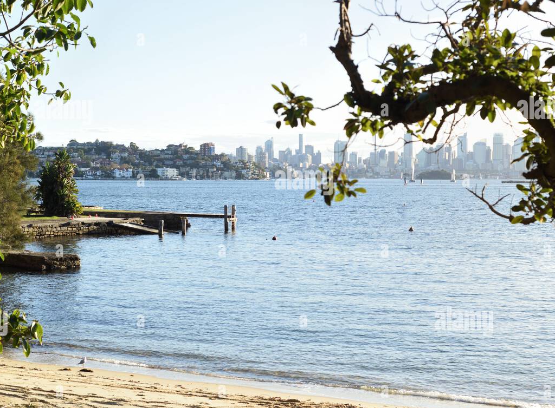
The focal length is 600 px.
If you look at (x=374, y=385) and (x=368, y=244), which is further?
(x=368, y=244)

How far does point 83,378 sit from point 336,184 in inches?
366

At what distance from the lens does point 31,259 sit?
2851 centimetres

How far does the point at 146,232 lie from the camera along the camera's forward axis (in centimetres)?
4923

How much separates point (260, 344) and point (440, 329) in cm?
571

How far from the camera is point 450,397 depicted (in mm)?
12086

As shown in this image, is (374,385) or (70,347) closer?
(374,385)

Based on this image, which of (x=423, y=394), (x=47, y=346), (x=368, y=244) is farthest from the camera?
(x=368, y=244)

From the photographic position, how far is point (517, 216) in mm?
3893

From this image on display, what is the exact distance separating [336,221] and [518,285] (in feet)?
156

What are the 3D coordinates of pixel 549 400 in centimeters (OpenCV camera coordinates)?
(562, 407, 1220)

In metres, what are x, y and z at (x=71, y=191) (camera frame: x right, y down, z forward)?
(-16.67, -1.03, 49.73)

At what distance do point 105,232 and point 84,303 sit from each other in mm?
26221

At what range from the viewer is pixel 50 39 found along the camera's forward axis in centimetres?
506

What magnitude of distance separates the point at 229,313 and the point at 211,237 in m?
29.4

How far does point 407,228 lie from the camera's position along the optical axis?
66.5 meters

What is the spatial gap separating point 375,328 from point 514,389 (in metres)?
5.82

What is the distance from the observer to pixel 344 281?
27.8 meters

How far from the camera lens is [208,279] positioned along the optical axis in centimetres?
2850

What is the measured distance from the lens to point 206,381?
12746 millimetres

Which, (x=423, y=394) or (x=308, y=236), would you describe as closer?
(x=423, y=394)

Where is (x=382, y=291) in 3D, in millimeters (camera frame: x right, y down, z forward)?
(4379, 3675, 24960)

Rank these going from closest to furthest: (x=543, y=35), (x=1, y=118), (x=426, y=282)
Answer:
(x=543, y=35), (x=1, y=118), (x=426, y=282)
